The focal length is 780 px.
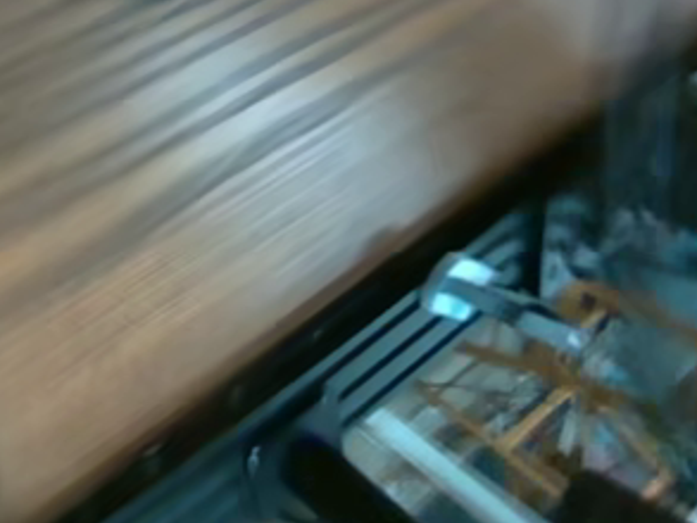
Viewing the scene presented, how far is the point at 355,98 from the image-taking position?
0.267 metres

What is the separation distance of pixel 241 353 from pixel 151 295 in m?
0.060

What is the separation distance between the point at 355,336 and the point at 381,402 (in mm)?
39

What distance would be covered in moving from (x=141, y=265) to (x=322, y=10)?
96 millimetres

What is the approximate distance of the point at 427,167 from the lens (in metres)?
0.320

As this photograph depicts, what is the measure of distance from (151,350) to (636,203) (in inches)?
9.99

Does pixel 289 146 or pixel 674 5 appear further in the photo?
pixel 674 5

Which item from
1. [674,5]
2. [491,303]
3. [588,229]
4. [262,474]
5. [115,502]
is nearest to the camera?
[115,502]

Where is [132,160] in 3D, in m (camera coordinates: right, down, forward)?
(-0.061, -0.028, 0.209)

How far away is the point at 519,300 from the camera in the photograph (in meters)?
0.359

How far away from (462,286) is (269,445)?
104 millimetres

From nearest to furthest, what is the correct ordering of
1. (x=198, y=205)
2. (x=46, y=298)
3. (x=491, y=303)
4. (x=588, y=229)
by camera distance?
(x=46, y=298), (x=198, y=205), (x=491, y=303), (x=588, y=229)

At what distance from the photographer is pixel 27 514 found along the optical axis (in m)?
0.251

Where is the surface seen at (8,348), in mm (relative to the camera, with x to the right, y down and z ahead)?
(-97, 25, 209)

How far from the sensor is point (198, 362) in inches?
10.86

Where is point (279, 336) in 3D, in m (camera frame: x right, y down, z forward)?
(-0.028, 0.029, 0.305)

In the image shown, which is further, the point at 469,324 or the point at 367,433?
the point at 469,324

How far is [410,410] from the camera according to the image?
347 millimetres

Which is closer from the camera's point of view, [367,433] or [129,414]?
[129,414]

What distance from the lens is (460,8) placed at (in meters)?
0.285

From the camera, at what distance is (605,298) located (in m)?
0.414

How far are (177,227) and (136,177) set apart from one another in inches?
1.05

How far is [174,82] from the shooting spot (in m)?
0.207
